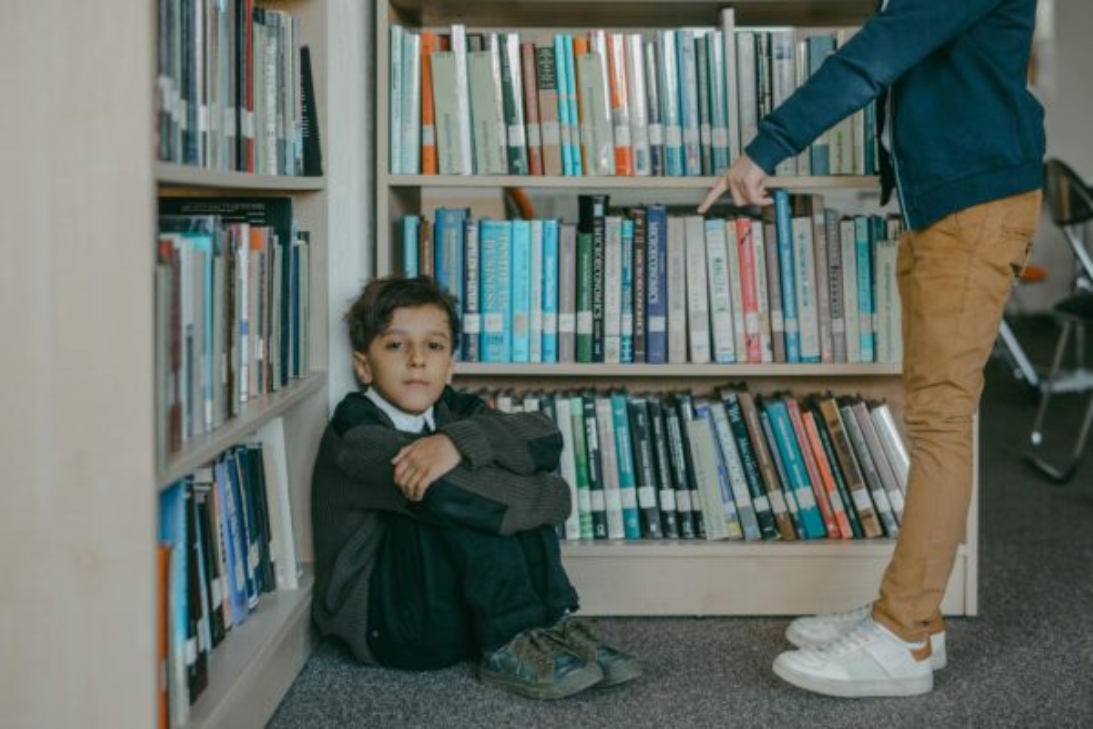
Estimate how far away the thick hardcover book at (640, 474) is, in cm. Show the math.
Opposite edges: (629, 398), (643, 537)
Physical size ≈ 26.2 cm
Size in pixels = √((643 − 629)² + (537 − 398)²) = 140 px
Focal length ≈ 1250 px
Distance from the camera = focal length × physical size / size in pixels = 1250 × 26.2 / 140 = 233.9 cm
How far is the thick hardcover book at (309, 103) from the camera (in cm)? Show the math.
Opposite edges: (306, 45), (312, 176)
Physical size ≈ 22.1 cm
Size in pixels = √((312 − 306)² + (176 − 45)²) = 131 px
Distance from the camera = focal length × physical size / size in pixels = 1250 × 22.1 / 131 = 210.9 cm
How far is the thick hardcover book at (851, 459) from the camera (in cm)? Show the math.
Opposite edges: (824, 396), (875, 537)
Physical size ≈ 28.1 cm
Size in pixels = √((875 − 824)² + (537 − 396)²) = 150 px
Distance from the camera = focal length × physical size / size in pixels = 1250 × 28.1 / 150 = 234.2 cm
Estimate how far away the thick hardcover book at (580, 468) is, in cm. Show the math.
Opposite edges: (576, 397), (586, 540)
Physical size ≈ 26.7 cm
Size in pixels = √((586 − 576)² + (540 − 397)²) = 143 px
Distance from the camera = focal length × physical size / size in pixels = 1250 × 26.7 / 143 = 233.4 cm
